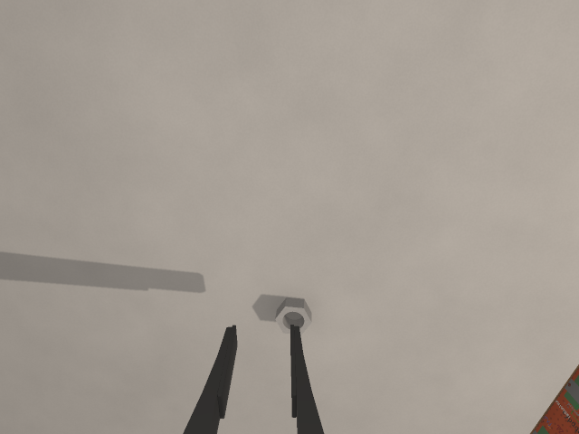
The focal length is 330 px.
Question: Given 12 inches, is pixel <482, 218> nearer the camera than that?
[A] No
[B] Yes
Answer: B

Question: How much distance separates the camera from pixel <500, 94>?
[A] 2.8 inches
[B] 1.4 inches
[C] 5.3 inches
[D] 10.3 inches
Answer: C

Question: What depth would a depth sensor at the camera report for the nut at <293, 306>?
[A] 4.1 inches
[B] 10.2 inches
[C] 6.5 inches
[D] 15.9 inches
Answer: C

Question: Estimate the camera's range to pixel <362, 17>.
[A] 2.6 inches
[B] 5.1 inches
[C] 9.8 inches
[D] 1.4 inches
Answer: B

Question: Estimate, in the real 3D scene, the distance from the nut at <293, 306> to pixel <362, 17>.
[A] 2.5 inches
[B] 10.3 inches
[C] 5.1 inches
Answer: C

